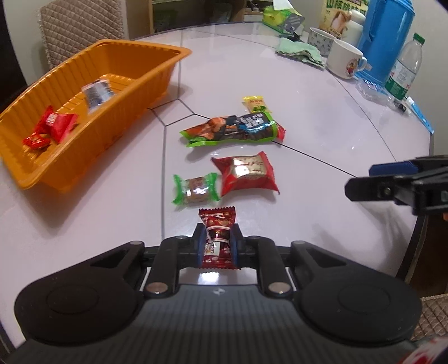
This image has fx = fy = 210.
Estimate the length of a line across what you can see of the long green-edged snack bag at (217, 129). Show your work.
True span ≈ 12.2 cm
Edge pixels: (180, 132), (280, 125)
Span in pixels = √((280 − 180)² + (132 − 125)²) = 100 px
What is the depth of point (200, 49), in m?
0.408
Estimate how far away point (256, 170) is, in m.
0.192
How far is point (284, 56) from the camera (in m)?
0.436
